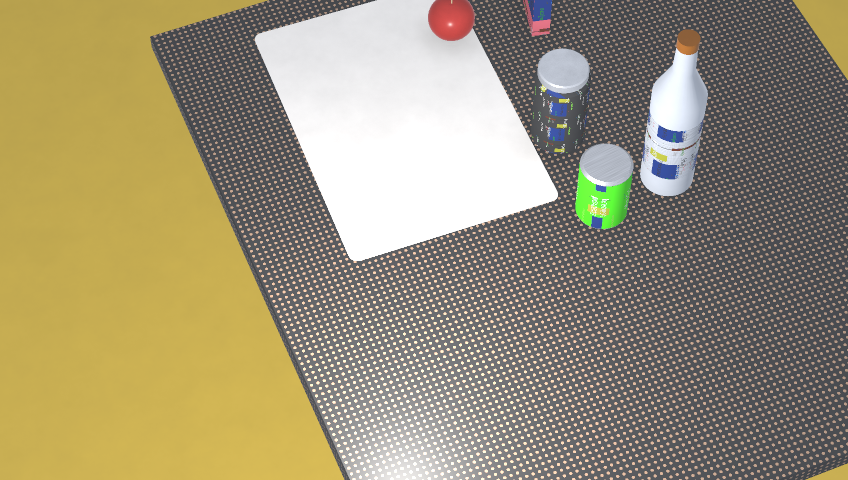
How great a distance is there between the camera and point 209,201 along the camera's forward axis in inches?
146.28

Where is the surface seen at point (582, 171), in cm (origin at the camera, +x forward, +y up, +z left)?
(282.8, 9.4, -21.8)

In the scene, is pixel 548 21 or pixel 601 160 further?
pixel 548 21

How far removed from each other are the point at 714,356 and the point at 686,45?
0.424m

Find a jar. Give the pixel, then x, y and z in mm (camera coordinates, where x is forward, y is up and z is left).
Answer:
(560, 101), at (2875, 194, -191)

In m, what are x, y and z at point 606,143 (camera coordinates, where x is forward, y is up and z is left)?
(2.857, 0.134, -0.254)

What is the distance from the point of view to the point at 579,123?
2.932 m

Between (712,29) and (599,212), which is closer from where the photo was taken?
(599,212)

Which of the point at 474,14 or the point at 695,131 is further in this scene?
the point at 474,14

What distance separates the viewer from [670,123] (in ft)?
9.198

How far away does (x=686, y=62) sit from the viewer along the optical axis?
8.958ft

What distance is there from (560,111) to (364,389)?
48.9 centimetres

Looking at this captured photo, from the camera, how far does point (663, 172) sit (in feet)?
9.494

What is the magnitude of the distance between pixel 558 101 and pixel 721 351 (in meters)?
0.416

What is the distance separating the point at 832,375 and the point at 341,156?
76.4cm

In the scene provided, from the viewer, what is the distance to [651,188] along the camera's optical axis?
293.6cm

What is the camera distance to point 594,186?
9.262 feet

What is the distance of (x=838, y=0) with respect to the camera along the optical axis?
13.112ft
